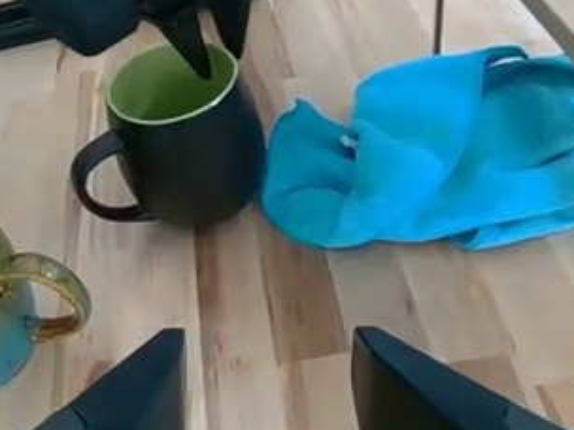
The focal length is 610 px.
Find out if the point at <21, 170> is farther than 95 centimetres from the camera Nope
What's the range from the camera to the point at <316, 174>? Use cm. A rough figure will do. About 43 centimetres.
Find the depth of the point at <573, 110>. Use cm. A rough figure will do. Approximately 43 centimetres.
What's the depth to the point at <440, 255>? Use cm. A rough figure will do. Roughly 40 centimetres.
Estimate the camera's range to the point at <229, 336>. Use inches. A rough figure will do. Somewhere near 15 inches.
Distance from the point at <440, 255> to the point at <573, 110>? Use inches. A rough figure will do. roughly 5 inches
